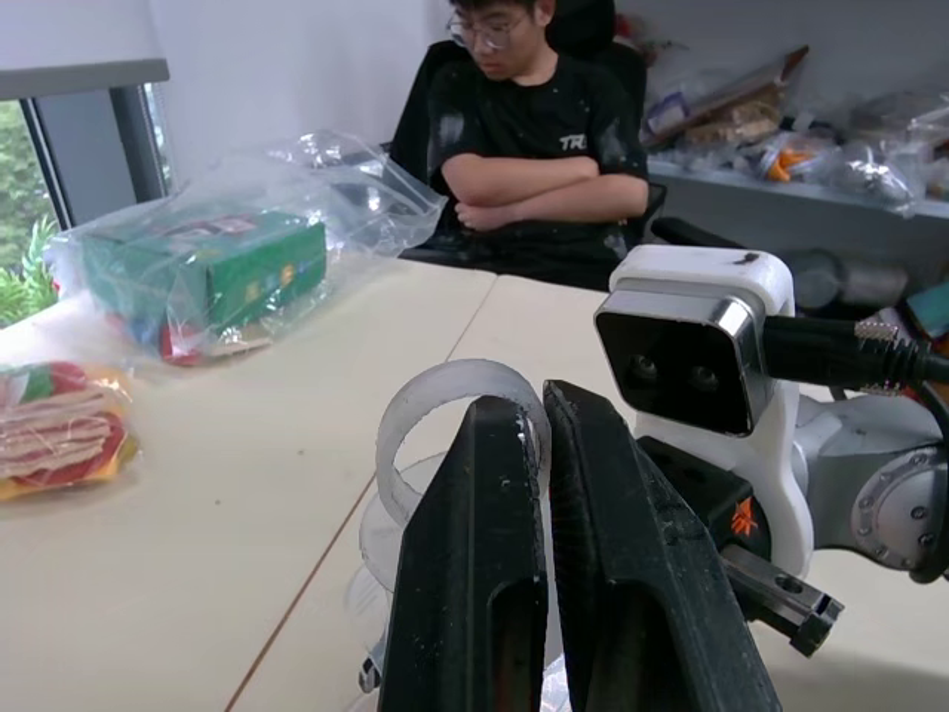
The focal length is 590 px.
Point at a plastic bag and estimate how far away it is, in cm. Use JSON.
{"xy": [209, 273], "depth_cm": 44.2}
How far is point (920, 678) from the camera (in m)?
0.280
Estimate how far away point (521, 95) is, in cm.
103.7
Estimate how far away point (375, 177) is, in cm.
63.2
